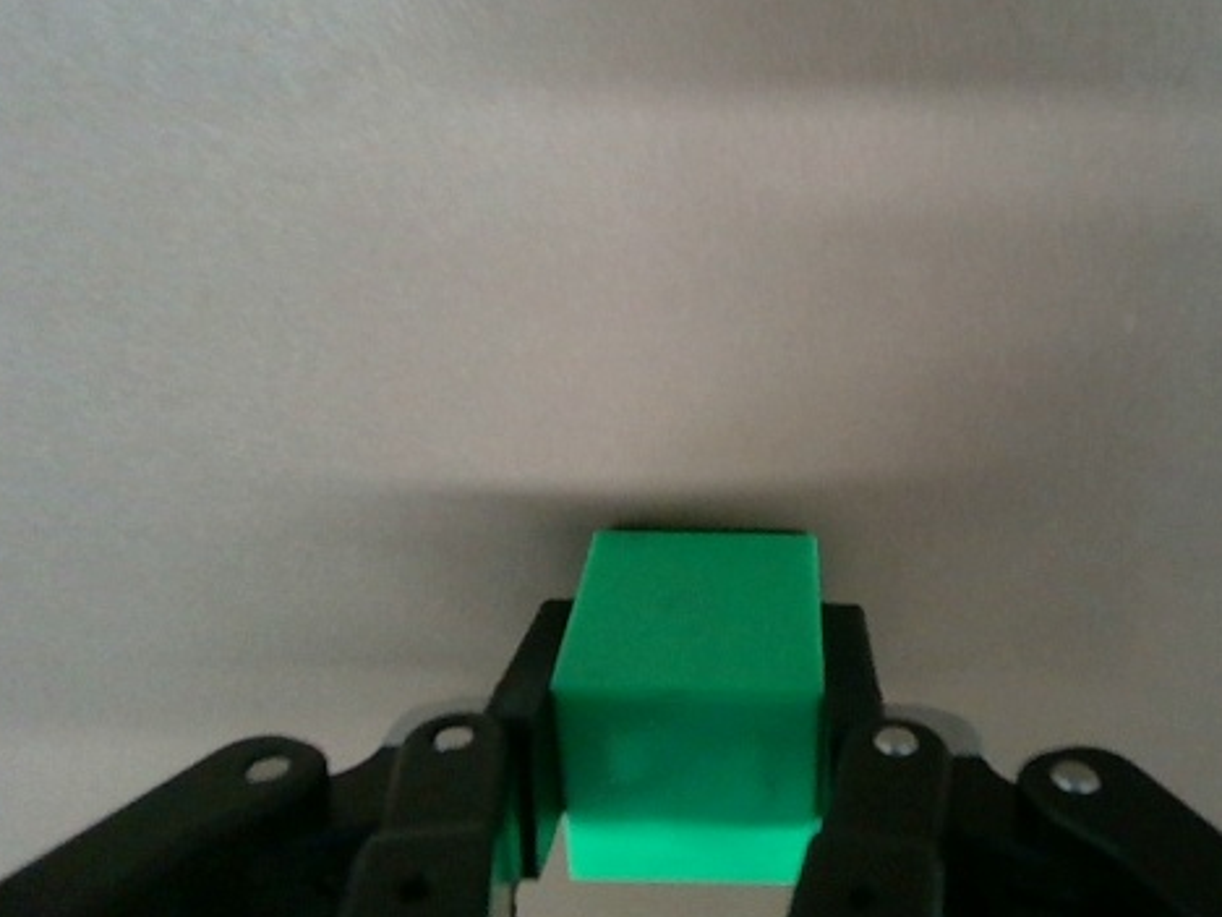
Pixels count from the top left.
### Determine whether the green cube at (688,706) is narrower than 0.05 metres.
yes

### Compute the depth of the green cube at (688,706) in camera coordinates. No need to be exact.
0.13 metres

